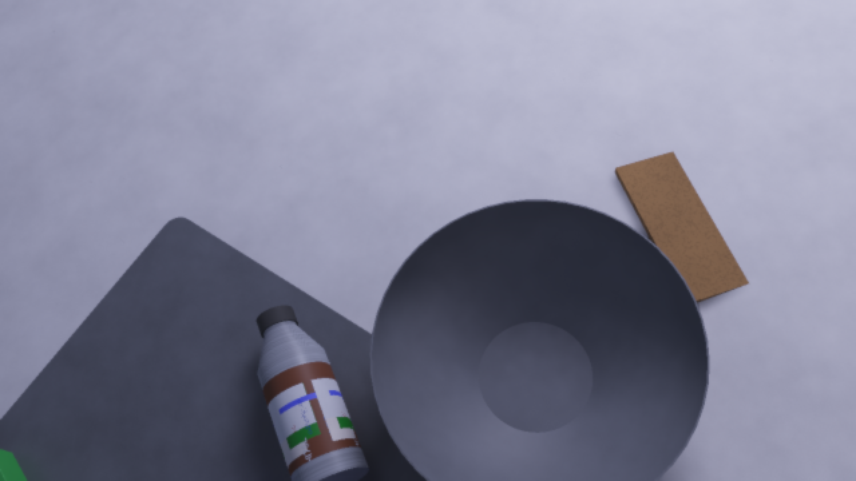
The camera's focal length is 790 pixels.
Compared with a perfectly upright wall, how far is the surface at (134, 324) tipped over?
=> 90°
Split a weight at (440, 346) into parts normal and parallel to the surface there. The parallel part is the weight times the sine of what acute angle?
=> 34°
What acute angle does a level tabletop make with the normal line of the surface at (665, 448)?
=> 31°
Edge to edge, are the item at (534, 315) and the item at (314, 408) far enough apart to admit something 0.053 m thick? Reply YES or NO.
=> NO
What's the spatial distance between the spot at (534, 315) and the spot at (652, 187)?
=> 0.150 m
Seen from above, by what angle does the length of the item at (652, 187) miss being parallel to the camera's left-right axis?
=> 71°
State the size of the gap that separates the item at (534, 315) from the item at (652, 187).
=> 0.046 m
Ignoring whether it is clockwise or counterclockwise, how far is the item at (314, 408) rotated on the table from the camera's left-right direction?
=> 67°
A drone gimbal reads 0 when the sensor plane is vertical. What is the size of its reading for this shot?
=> 64°
